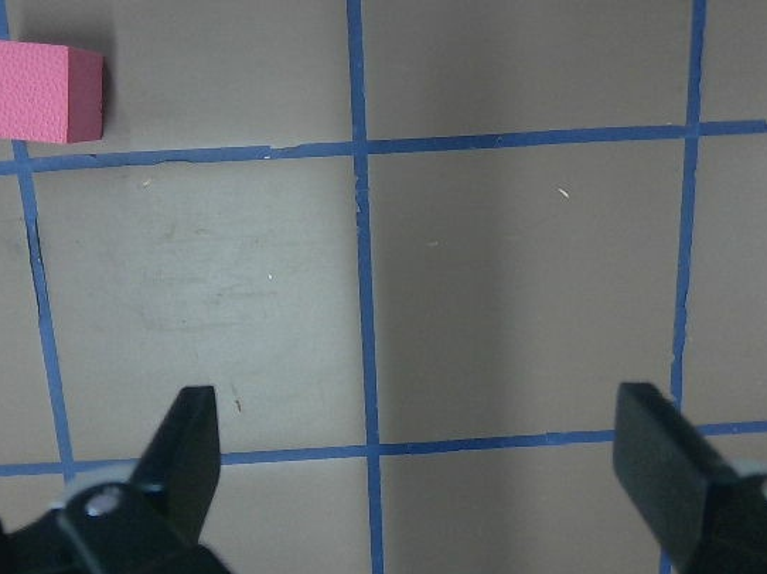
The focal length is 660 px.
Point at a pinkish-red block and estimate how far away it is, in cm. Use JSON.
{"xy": [36, 92], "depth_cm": 40.1}
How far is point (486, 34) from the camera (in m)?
0.460
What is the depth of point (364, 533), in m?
0.538
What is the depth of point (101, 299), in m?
0.491
